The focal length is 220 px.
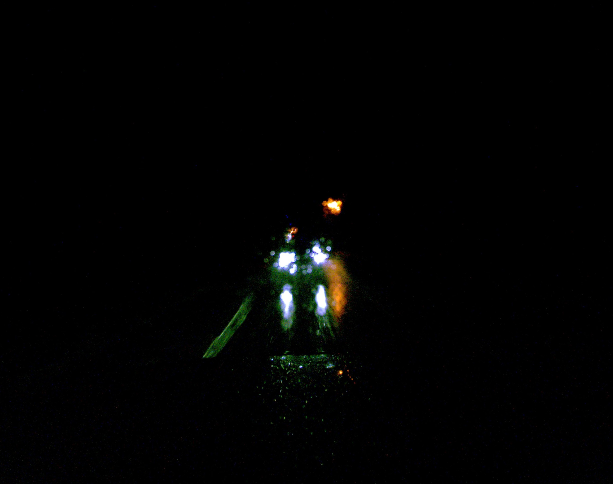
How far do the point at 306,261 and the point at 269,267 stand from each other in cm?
595

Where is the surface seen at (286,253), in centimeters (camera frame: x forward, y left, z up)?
(1010, 100, -44)

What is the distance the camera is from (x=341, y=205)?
3320cm

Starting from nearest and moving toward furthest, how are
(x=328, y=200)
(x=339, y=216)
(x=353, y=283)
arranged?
(x=353, y=283)
(x=339, y=216)
(x=328, y=200)

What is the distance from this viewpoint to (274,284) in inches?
347

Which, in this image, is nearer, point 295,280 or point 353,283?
point 353,283

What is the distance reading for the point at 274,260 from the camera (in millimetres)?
20154

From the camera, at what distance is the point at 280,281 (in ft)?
30.6

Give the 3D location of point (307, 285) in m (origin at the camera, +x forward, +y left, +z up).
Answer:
(9.43, 0.02, -1.79)

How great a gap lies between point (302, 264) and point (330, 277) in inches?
59.7

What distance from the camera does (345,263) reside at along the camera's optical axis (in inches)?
591

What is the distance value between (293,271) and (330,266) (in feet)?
16.4

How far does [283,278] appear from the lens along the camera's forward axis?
355 inches

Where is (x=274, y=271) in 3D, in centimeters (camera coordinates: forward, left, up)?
(1272, 195, -158)

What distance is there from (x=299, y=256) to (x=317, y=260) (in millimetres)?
1017

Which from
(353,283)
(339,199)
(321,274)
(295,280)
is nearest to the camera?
(353,283)

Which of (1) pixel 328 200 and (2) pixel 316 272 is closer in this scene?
(2) pixel 316 272

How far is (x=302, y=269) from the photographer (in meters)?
9.00

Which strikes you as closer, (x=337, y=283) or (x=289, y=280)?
(x=337, y=283)

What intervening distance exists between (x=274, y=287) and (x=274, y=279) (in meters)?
1.73

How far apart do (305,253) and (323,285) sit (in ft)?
7.38

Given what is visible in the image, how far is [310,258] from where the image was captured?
972 centimetres

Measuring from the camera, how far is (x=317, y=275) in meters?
9.14
